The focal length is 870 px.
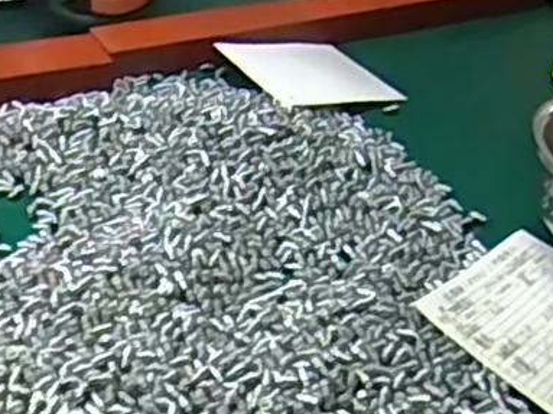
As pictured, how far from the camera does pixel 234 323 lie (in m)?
0.404

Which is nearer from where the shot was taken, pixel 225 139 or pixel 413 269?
pixel 413 269

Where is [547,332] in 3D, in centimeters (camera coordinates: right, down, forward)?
(13.0, 6.0, 42.6)

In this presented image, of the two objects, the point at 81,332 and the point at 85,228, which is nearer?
the point at 81,332

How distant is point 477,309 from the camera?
0.429 m

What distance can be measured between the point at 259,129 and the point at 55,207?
124mm

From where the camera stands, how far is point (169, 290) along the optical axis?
40.6 cm

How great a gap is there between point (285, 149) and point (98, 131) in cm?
10.8

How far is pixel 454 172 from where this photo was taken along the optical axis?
25.98 inches

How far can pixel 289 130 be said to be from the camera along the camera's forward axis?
504 mm

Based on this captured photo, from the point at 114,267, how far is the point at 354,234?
130 mm

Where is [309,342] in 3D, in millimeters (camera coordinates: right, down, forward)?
(15, 60, 392)

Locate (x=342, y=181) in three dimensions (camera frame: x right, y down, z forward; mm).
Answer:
(37, -15, 494)

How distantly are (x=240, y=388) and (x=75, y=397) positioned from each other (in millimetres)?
68

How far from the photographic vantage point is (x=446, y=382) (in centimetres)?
38.9

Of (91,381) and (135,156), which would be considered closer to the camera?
(91,381)

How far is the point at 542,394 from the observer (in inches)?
15.49

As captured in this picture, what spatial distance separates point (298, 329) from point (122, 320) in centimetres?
8.0

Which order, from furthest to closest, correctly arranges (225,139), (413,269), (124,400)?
(225,139) → (413,269) → (124,400)

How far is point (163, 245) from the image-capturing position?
0.429 meters

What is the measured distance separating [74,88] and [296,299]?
0.221 meters

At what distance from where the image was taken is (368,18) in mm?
691

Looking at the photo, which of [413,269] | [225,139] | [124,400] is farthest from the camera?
[225,139]
